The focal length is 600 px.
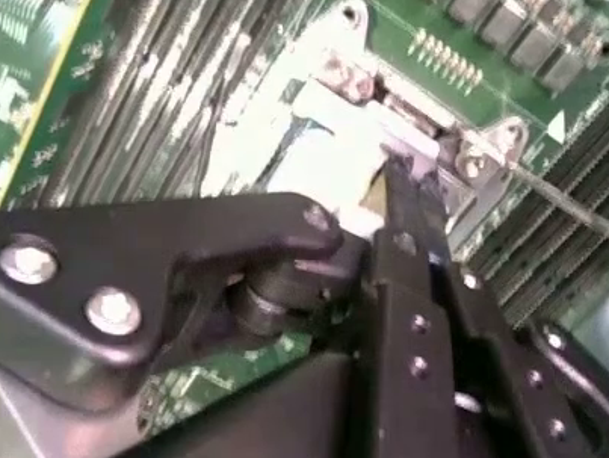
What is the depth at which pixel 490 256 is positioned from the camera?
185 mm

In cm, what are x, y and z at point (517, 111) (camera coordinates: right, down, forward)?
(6.0, -3.3, 16.5)

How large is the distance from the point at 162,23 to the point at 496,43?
87mm

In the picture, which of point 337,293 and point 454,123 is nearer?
point 337,293

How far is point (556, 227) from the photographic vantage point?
0.178 metres

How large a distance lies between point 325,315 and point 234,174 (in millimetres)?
78

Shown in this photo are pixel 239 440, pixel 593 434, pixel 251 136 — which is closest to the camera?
pixel 239 440

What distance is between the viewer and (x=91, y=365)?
6.6cm

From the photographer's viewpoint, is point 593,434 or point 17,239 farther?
point 593,434

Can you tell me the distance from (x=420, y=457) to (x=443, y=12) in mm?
124

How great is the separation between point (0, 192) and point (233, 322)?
82 mm

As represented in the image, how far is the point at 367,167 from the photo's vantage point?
0.537 feet

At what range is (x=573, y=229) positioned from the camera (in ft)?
0.582

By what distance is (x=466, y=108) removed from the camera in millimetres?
166

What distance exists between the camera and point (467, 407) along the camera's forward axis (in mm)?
91

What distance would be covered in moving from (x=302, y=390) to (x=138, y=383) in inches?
0.81

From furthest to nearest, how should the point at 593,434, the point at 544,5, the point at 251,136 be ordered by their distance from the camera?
1. the point at 251,136
2. the point at 544,5
3. the point at 593,434

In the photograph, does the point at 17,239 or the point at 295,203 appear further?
the point at 295,203

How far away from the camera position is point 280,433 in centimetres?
7.0

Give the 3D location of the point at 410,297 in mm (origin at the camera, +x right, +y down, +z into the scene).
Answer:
(18, 11, 98)

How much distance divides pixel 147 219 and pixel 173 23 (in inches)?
3.50

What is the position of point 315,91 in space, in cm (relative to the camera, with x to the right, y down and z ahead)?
(0.3, -3.7, 16.2)

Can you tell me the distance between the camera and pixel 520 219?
179 millimetres
